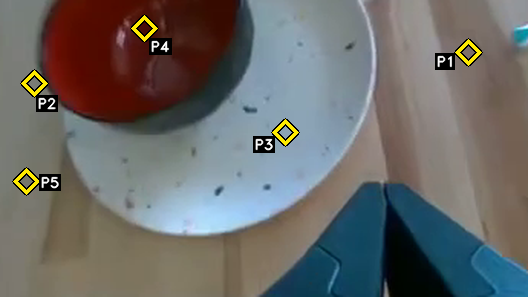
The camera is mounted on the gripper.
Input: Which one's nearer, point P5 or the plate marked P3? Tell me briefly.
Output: The plate marked P3, by the look of it.
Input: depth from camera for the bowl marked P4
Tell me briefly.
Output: Estimated at 0.308 m.
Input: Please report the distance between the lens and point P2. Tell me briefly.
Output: Approximately 0.372 m.
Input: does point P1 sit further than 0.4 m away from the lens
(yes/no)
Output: No.
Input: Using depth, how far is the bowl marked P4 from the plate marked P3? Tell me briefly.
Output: Around 0.105 m.
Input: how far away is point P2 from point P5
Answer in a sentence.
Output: I'd say 0.071 m.
